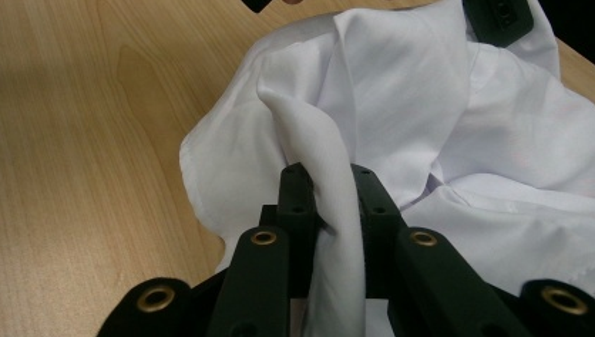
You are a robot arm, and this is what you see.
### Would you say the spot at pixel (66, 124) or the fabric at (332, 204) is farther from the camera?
The spot at pixel (66, 124).

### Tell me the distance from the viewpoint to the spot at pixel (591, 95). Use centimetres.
31.2 cm.

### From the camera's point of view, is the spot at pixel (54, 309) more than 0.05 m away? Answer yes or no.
Yes.

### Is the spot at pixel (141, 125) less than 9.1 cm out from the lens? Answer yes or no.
No.

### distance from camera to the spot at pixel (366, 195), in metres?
0.086 m.

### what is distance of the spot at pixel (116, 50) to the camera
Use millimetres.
205 mm.

